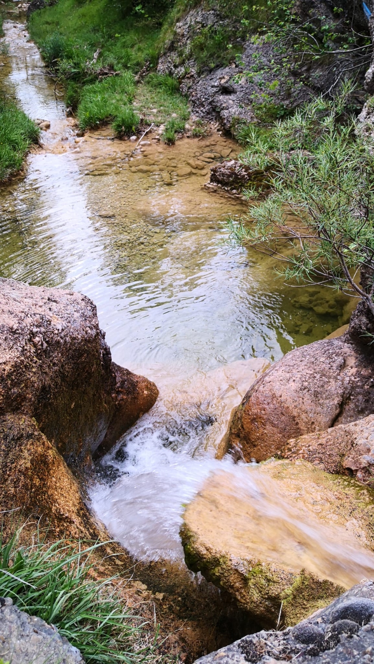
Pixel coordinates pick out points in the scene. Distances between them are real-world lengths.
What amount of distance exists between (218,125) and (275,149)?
273 inches

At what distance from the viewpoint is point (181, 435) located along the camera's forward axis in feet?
14.6

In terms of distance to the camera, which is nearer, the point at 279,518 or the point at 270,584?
the point at 270,584

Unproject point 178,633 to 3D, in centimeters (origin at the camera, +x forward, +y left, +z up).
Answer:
(226, 4, -156)

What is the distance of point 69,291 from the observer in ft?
12.0

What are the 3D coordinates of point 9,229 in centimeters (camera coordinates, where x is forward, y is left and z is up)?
(816, 333, 192)

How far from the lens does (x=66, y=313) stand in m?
3.29

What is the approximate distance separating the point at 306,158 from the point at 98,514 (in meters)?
4.03

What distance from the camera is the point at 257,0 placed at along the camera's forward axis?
10.7m

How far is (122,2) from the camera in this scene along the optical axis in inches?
636

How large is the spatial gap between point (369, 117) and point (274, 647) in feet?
20.2

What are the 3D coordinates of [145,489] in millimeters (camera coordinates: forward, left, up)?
(3639, 351, -1316)

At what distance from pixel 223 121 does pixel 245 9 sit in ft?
8.22

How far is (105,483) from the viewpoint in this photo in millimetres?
3672

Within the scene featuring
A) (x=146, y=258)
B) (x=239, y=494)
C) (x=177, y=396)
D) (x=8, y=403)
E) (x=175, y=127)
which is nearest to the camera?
(x=8, y=403)

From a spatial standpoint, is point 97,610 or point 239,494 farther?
point 239,494

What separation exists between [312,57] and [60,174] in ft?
19.6

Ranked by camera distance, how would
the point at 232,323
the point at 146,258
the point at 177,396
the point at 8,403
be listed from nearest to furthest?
the point at 8,403 → the point at 177,396 → the point at 232,323 → the point at 146,258

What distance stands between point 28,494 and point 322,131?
20.1 feet

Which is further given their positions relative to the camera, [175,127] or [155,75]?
[155,75]

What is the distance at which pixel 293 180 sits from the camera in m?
4.50

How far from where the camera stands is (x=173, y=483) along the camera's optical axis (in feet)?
12.0

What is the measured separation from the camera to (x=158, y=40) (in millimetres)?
14086
